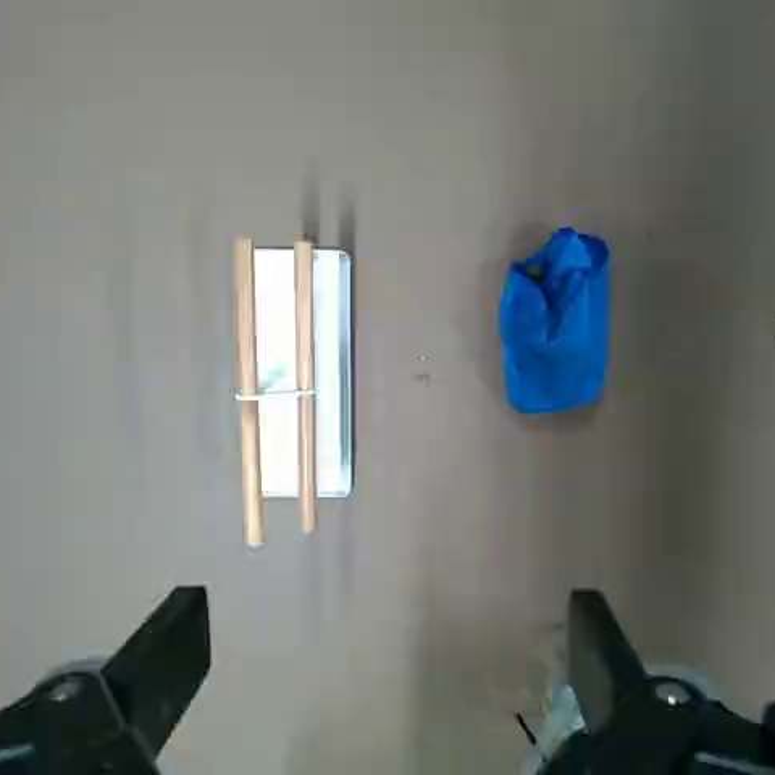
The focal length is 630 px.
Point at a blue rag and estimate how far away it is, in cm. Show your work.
Position in the image: (554, 310)
Edges: (553, 236), (553, 410)
Apparent size = 410 - 236 = 174 px
Actual size ≈ 16.3 cm
Depth = focal length * actual size / apparent size = 630 * 16.3 / 174 = 59.0 cm
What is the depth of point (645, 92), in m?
0.580
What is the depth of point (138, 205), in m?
0.586
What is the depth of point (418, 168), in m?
0.586
